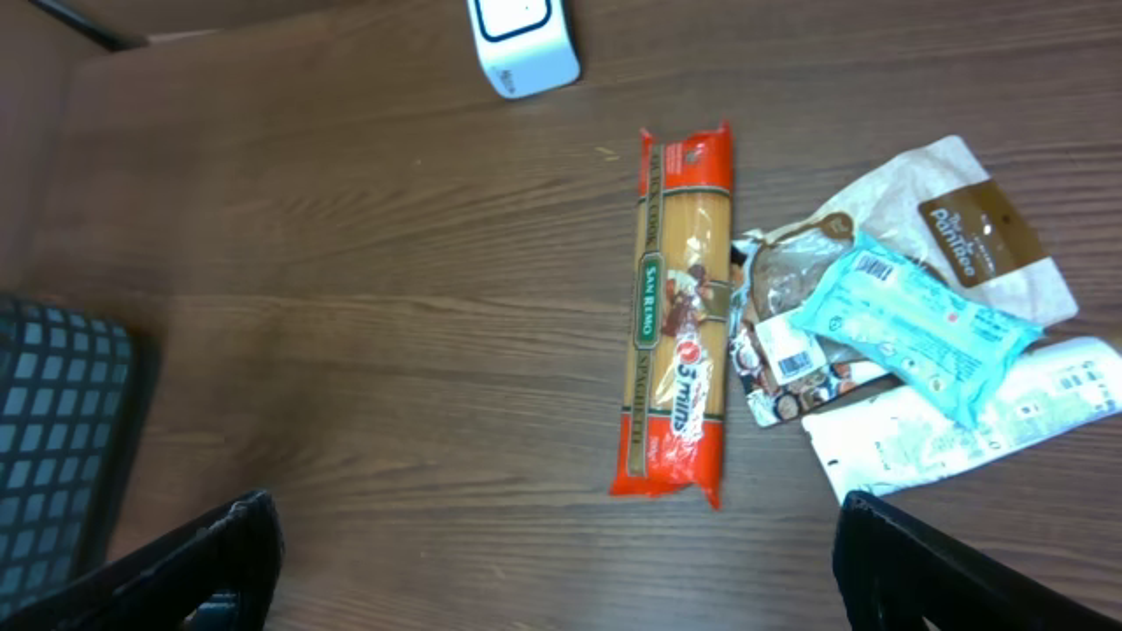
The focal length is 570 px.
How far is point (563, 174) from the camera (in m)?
0.557
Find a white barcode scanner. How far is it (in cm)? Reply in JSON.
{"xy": [523, 44], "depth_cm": 53.0}
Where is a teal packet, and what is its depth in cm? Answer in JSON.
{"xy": [944, 340], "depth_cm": 37.1}
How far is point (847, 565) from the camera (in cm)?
9.1
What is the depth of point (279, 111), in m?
0.711
